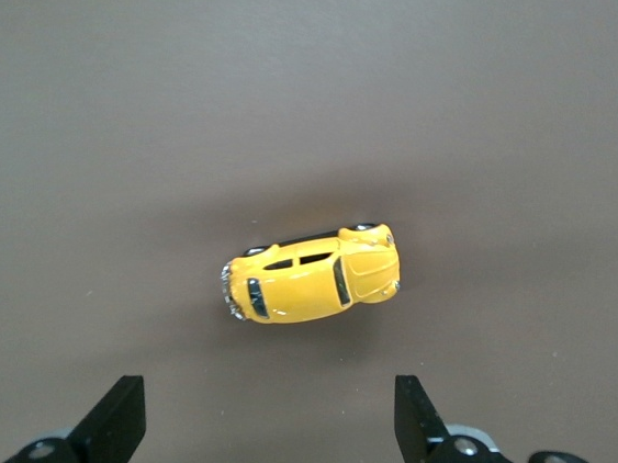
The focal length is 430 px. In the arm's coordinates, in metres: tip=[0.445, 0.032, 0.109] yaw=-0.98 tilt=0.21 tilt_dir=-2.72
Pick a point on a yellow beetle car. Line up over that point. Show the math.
Yellow beetle car: at (305, 278)
Going straight down, the gripper lands at: (283, 291)
Error right in the image ≈ 0.013 m
Error up in the image ≈ 0.008 m
Image right, in the arm's axes = (cos(yaw), sin(yaw)) = (cos(-0.98), sin(-0.98)) = (0.557, -0.830)
Image up, in the arm's axes = (-sin(yaw), cos(yaw)) = (0.830, 0.557)
Move = error right × image right + error up × image up = 0.013 × (0.557, -0.830) + 0.008 × (0.830, 0.557) = (0.014, -0.006) m
Goal = tip + move = (0.445, 0.032) + (0.014, -0.006) = (0.459, 0.026) m
Length of the move = √(0.014² + (-0.006)²) = 0.015 m
Lined up already (within 0.02 m)? 0.015 < 0.02, so yes
